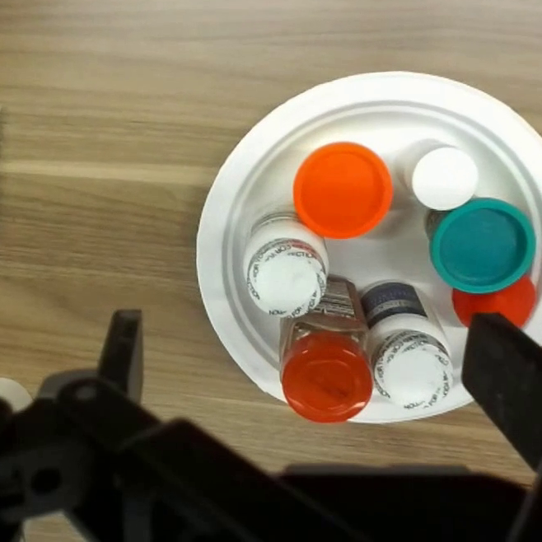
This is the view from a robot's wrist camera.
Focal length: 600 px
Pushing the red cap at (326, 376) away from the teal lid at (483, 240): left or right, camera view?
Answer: Left.
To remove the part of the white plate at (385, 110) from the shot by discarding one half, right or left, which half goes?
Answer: Right.
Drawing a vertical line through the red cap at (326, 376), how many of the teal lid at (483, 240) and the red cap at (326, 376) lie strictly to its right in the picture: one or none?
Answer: One.
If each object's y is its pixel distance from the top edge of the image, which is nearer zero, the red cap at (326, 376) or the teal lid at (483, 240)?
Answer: The teal lid.
